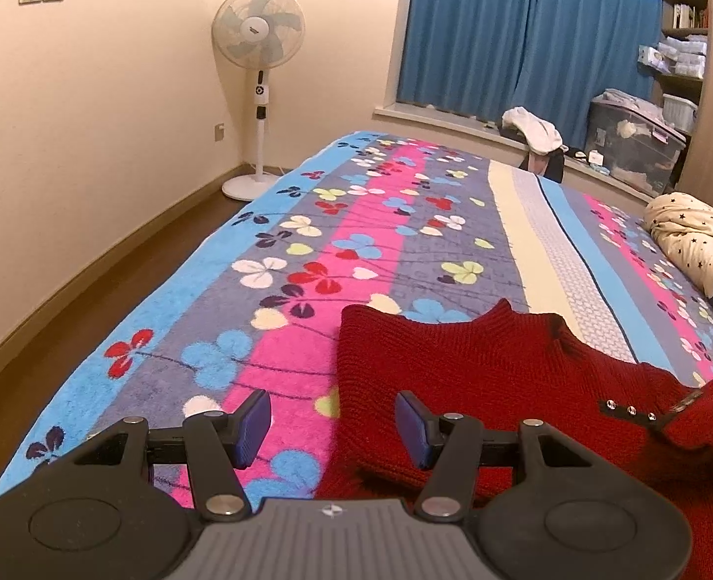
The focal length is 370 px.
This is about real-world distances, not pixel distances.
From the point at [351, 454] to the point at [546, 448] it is 19cm.
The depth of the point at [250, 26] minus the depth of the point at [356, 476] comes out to 109cm.
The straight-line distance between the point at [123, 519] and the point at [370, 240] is 57cm.
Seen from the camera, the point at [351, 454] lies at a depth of 25cm.
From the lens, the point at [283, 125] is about 191cm away.
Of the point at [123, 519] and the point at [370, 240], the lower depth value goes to the point at [123, 519].
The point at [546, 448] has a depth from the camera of 8cm.
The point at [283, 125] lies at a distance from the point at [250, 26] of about 65cm.
